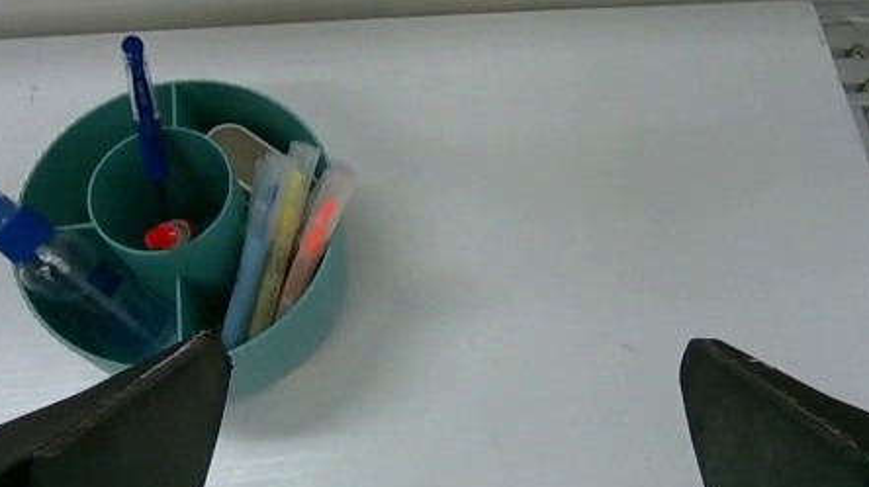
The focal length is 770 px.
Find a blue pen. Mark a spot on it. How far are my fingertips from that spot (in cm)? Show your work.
Where the fingertips would meet: at (449, 355), depth ≈ 14.9 cm
Blue pen: at (263, 216), depth ≈ 33.7 cm
Ahead = object depth - fingertip depth = 33.7 - 14.9 = 18.8 cm
Right of the fingertips ≈ -8.1 cm
Down from the fingertips ≈ -3.4 cm
Distance = √(ahead² + right² + down²) = √(18.8² + (-8.1)² + (-3.4)²) = 20.8 cm
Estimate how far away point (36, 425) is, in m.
0.10
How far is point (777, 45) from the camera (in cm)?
52.7
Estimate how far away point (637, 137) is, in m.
0.49
